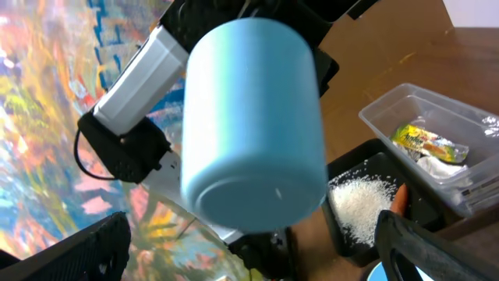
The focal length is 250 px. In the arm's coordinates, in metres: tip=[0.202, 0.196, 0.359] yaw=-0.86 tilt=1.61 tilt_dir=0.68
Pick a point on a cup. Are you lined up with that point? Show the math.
Cup: at (253, 125)
Going straight down, the gripper lands at: (246, 232)
Error right in the picture ≈ 0.027 m
Error up in the picture ≈ 0.010 m
Picture right, in the arm's axes = (cos(yaw), sin(yaw)) = (cos(-0.86), sin(-0.86)) = (0.652, -0.758)
Picture up, in the arm's axes = (-sin(yaw), cos(yaw)) = (0.758, 0.652)
Move = error right × picture right + error up × picture up = 0.027 × (0.652, -0.758) + 0.010 × (0.758, 0.652) = (0.025, -0.014) m
Goal = tip + move = (0.202, 0.196) + (0.025, -0.014) = (0.227, 0.182) m
Length of the move = √(0.025² + (-0.014)²) = 0.029 m
Lined up (within 0.02 m)? 0.029 ≥ 0.02, so no
